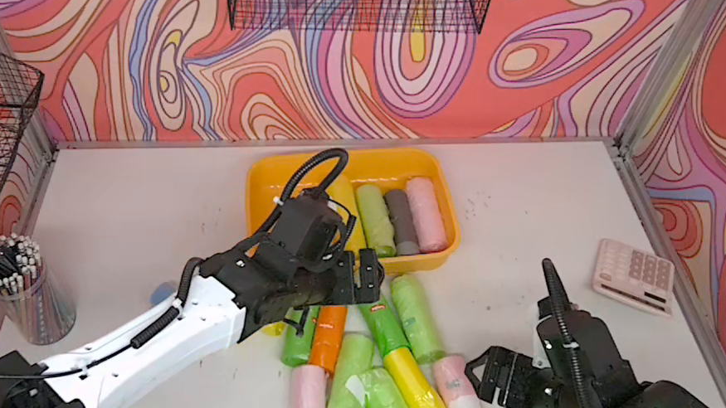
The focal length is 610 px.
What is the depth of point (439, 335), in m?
0.948
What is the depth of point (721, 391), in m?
0.915
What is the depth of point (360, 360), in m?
0.888
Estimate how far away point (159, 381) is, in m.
0.509
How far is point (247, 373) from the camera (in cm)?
91.8
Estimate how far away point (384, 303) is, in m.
0.961
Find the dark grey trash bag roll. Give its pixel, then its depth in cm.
(399, 211), 106.8 cm
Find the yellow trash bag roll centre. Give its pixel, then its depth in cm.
(414, 387), 87.2 cm
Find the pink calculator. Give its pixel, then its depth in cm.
(647, 280), 99.9 cm
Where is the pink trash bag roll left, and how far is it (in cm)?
(309, 385), 86.8 cm
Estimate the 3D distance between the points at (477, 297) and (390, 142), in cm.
39.4
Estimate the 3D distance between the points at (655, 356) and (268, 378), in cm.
60.0
